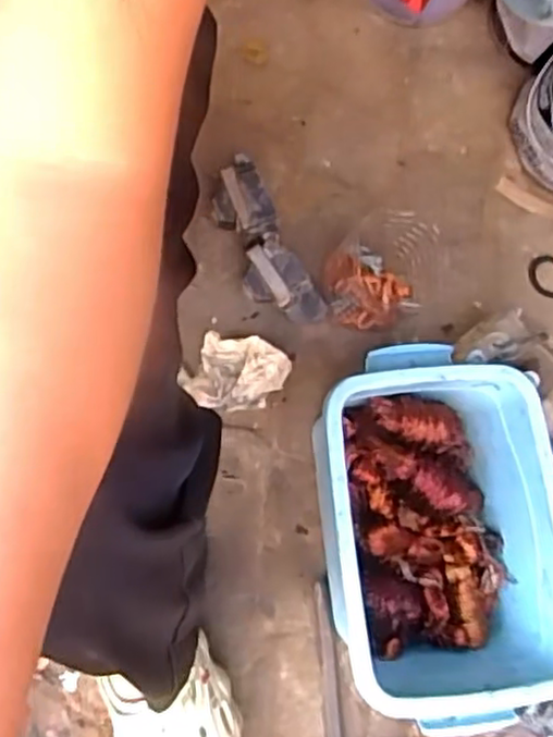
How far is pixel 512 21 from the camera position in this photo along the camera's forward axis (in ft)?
2.874

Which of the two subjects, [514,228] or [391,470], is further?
[514,228]

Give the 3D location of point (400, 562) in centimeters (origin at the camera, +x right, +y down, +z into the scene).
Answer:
(11.3, 17.7, 72.1)

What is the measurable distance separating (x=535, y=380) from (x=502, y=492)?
0.369 feet

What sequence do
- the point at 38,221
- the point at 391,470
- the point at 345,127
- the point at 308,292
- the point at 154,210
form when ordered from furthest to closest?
the point at 345,127 → the point at 308,292 → the point at 391,470 → the point at 154,210 → the point at 38,221

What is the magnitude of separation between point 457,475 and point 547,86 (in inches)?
17.57

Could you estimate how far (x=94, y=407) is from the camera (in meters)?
0.244

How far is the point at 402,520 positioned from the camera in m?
0.730

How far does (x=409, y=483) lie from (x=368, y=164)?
1.258ft

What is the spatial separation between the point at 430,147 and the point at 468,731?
0.608 m

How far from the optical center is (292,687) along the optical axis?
2.438 feet

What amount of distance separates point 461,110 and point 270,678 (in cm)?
68.5

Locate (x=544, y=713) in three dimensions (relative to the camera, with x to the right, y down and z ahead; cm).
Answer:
(25.4, 32.4, 77.0)

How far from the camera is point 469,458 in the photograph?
30.16 inches

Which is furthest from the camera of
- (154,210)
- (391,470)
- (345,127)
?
(345,127)

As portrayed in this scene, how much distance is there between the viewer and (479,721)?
66.0 centimetres

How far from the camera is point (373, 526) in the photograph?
70.9cm

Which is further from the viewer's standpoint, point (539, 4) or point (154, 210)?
point (539, 4)

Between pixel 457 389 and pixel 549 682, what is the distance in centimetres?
25.1

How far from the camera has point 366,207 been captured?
0.843 m

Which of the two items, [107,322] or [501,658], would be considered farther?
[501,658]

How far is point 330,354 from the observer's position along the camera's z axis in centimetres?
81.8

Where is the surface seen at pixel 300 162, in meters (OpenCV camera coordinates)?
(0.028, -0.253, 0.841)
